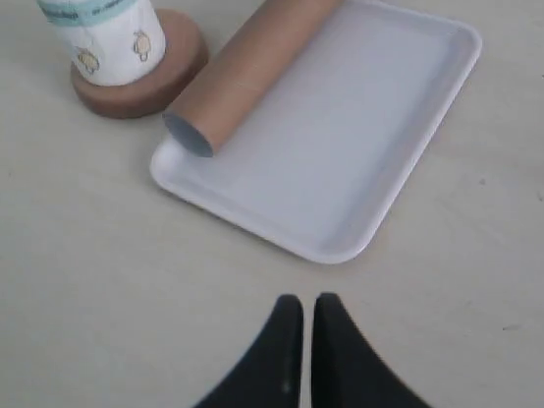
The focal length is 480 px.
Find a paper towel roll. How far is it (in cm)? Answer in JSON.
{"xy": [108, 26], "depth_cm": 40.3}
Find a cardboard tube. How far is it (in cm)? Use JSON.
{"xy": [228, 89], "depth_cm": 39.4}
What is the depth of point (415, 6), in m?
0.482
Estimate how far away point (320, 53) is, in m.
0.456
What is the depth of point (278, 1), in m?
0.426
